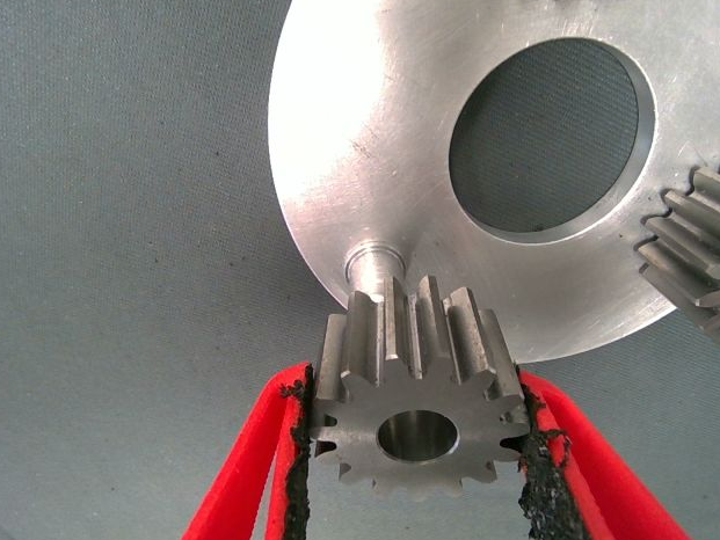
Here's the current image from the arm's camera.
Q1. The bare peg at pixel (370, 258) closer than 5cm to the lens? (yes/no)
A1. no

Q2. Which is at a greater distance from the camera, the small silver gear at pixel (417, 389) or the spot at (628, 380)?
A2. the spot at (628, 380)

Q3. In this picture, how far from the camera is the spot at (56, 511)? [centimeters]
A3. 19.3cm

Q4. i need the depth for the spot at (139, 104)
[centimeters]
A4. 11.2cm

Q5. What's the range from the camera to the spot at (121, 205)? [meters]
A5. 0.124m

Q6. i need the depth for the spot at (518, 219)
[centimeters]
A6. 12.7cm

